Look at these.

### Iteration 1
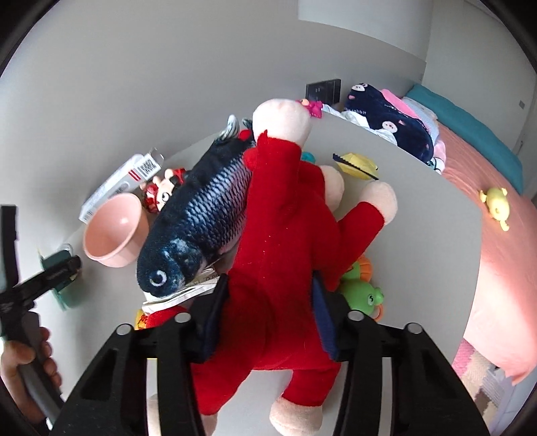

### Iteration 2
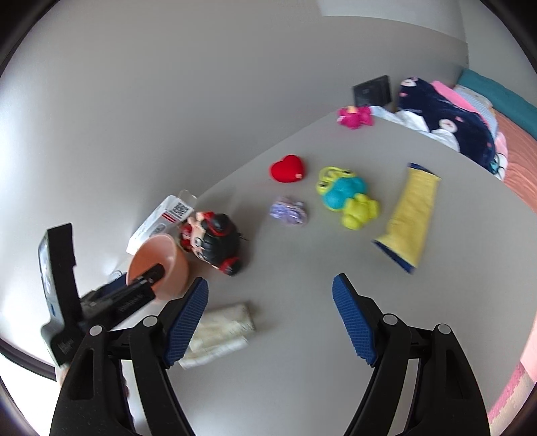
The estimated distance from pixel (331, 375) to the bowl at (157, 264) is 220 millimeters.
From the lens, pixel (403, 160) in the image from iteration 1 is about 305 millimeters away.
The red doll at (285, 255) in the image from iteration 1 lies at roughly 108 millimeters from the camera.
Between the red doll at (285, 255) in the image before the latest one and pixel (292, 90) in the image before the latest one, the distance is 461 millimeters.
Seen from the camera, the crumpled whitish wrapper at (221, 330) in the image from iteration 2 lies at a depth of 168 millimeters.
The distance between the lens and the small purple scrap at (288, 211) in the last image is 233 millimeters.
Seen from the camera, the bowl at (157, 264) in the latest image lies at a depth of 219 millimeters.
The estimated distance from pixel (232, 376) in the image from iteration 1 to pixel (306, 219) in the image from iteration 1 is 95 millimeters.
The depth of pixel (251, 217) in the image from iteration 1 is 114 millimeters.
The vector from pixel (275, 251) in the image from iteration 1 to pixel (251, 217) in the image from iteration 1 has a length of 24 millimeters.
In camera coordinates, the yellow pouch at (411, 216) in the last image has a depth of 172 millimeters.
